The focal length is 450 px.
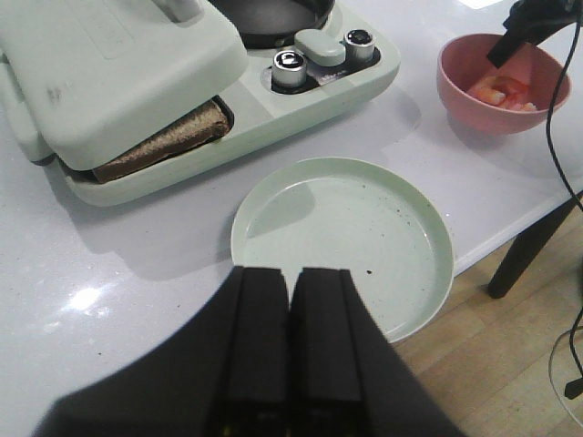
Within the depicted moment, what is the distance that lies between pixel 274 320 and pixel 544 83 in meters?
0.502

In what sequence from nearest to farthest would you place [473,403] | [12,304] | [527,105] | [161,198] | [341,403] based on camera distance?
[341,403] < [12,304] < [161,198] < [527,105] < [473,403]

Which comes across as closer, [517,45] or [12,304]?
[12,304]

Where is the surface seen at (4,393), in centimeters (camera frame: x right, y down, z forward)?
(-19.6, 13.3, 30.4)

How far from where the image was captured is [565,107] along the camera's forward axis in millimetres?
517

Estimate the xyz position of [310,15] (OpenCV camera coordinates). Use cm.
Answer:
(1.9, -19.7, 48.2)

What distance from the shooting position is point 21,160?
431mm

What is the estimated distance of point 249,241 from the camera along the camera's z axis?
38.0cm

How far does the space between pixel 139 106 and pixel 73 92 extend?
2.12 inches

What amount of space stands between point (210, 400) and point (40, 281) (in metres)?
0.347

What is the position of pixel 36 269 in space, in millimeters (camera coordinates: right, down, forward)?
(-205, 58, 362)

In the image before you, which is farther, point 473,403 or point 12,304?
point 473,403

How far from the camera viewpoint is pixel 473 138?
48.0 cm

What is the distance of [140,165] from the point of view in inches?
13.75

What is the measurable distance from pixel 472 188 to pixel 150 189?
0.985 feet

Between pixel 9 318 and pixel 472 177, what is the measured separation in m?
0.420

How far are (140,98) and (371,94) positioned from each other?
0.239 m

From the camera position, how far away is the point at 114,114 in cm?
31.8

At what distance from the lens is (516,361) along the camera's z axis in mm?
1128

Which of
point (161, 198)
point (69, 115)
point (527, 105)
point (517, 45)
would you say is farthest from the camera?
point (527, 105)

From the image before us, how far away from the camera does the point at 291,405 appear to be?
7.2 cm

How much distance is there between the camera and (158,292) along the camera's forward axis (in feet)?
1.162
